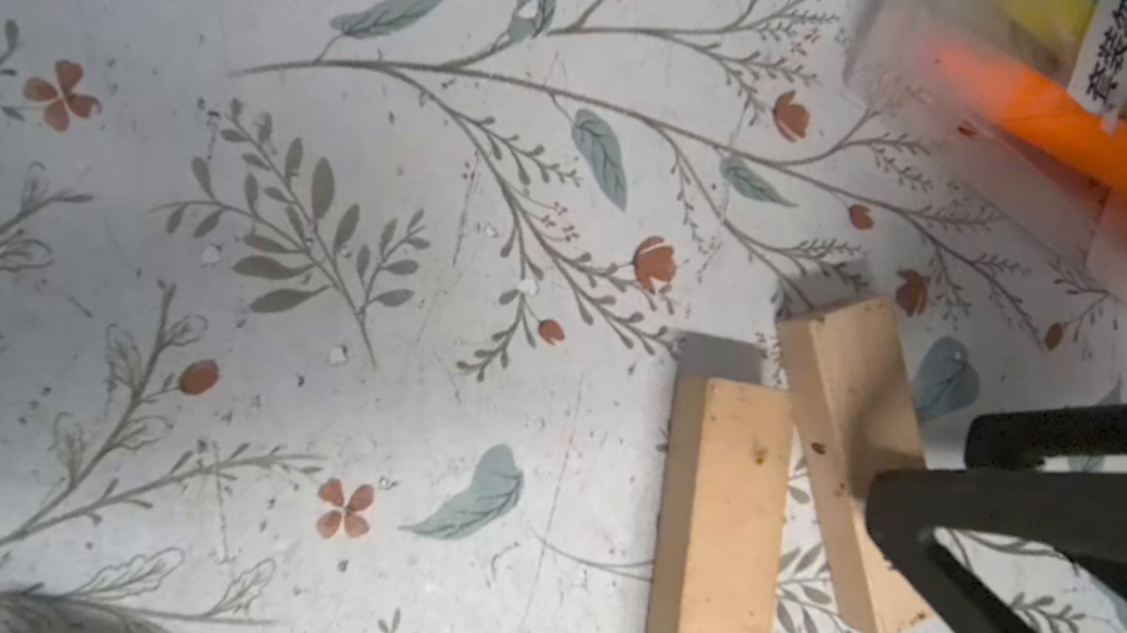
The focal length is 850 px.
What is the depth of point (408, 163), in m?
0.182
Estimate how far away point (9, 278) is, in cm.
15.7
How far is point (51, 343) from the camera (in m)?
0.159
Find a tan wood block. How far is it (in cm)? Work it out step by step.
Location: (727, 445)
Endpoints: (654, 554), (778, 569)
Size in pixels = sqrt((778 - 654)^2 + (569 - 554)^2) = 125 px
Physical size: about 2.8 cm
Distance from the camera = focal length * physical size / size in pixels = 850 * 2.8 / 125 = 19.0 cm
